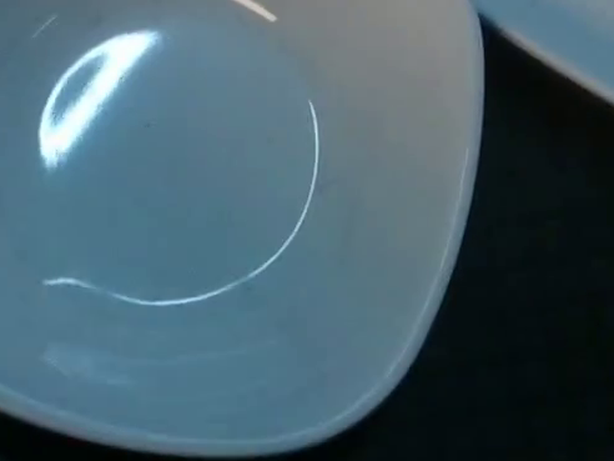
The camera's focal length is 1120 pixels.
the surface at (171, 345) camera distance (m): 0.247
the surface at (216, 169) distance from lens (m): 0.256
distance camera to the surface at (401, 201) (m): 0.247
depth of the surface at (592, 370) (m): 0.263
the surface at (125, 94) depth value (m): 0.255
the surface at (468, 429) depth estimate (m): 0.257
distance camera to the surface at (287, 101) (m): 0.260
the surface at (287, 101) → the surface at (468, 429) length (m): 0.086
